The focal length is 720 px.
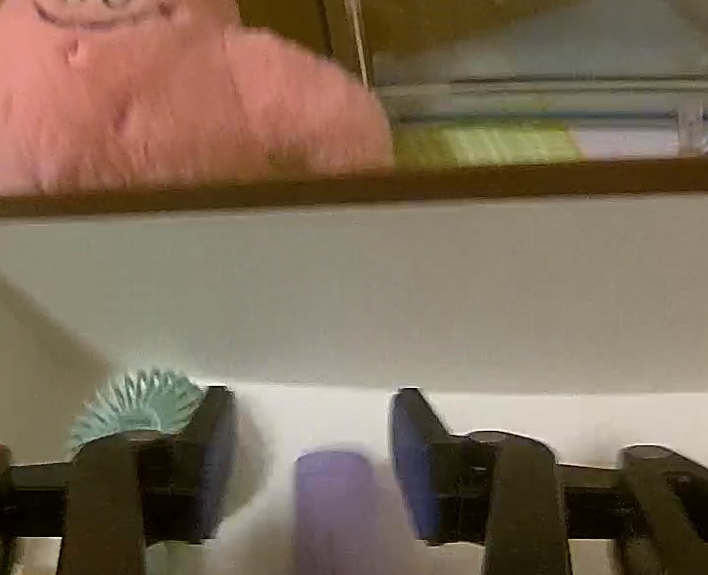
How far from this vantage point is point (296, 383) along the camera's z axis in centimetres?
29.2

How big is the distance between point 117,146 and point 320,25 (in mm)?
142

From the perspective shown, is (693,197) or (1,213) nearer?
(693,197)

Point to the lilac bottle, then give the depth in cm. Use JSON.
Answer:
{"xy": [334, 517], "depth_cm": 23.1}

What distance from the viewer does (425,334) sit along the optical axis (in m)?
0.245

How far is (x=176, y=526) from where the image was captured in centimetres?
9.6

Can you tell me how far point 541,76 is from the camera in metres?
0.339

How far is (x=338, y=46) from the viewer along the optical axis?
35.9cm

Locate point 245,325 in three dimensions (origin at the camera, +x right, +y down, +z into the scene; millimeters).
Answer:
(-39, 14, 263)

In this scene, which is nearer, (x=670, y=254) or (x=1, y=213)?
(x=670, y=254)

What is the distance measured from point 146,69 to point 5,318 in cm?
12.5

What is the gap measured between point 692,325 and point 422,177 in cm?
10.1

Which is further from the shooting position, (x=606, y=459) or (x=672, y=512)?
(x=606, y=459)

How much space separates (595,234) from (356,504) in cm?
11.6

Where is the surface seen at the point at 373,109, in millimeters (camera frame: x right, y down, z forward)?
(8, -75, 302)

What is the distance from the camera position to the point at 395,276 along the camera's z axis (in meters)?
0.222

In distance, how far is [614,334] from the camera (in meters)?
0.225

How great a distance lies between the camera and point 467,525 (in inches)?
3.88
